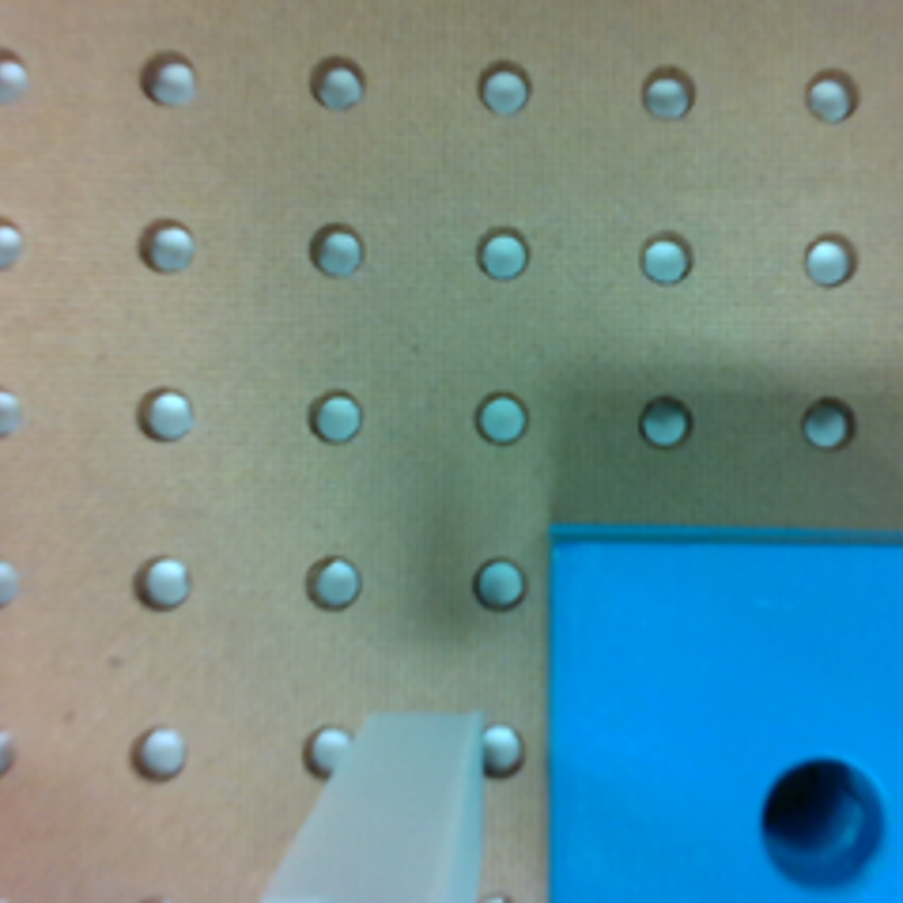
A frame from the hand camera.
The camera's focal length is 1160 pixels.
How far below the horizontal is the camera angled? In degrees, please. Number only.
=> 88
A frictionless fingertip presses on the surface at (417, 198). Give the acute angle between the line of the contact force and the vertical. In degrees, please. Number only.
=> 0
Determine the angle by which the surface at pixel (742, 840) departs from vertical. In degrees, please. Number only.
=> 89
